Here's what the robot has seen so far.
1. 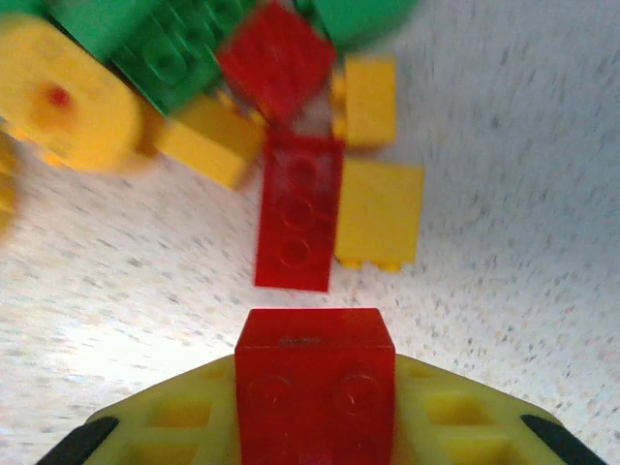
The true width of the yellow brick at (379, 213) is 3.2 centimeters.
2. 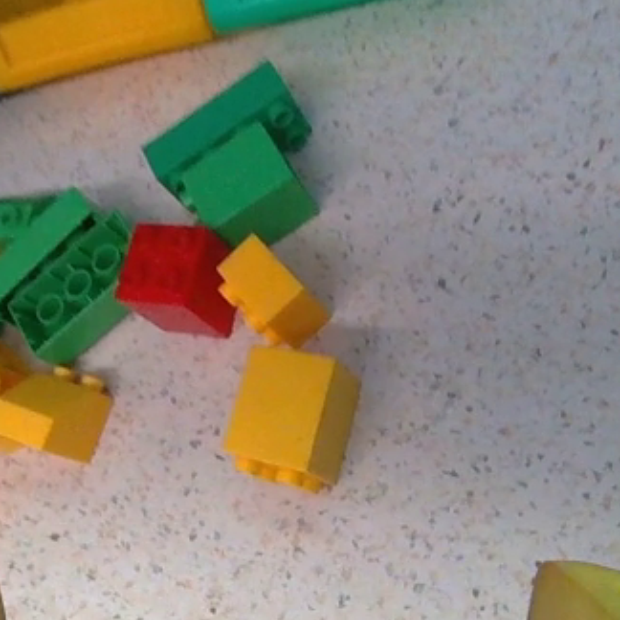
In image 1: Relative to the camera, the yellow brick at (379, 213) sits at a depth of 14.7 centimeters.
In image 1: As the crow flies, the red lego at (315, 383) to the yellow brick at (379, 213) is 8.6 centimeters.
